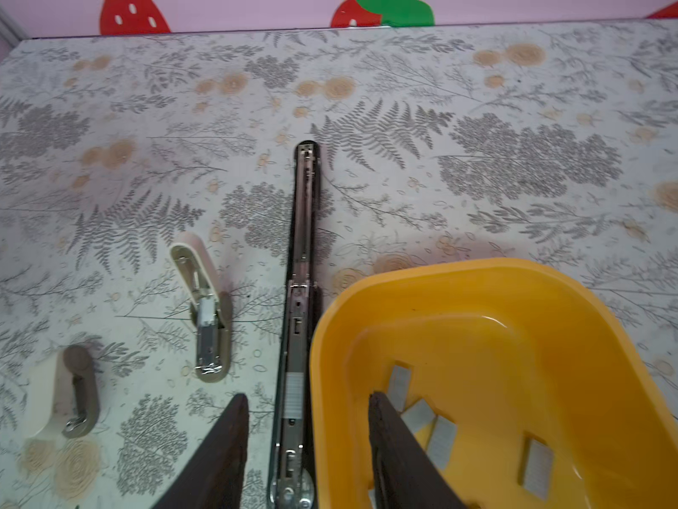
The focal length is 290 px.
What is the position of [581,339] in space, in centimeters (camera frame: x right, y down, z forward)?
(13.6, 4.5, 17.9)

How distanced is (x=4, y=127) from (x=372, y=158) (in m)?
0.551

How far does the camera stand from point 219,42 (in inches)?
16.23

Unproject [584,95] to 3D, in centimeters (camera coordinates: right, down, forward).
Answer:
(25.0, -15.4, 31.9)

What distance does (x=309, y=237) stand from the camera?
24.0cm

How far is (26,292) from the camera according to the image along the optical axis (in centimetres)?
26.3

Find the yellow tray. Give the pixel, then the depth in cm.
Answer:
(479,268), 18.0 cm

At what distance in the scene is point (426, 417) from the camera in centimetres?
20.0

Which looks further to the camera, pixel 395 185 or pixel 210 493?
pixel 395 185

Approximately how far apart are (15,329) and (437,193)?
0.431 m

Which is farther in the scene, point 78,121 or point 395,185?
point 78,121

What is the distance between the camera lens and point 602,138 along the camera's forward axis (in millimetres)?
296

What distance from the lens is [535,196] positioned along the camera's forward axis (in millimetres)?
275

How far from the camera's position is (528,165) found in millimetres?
289

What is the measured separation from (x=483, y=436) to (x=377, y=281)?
0.121m

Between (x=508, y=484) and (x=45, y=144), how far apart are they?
60.3 cm

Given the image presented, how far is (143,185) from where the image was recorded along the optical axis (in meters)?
0.310

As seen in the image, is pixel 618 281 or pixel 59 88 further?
pixel 59 88
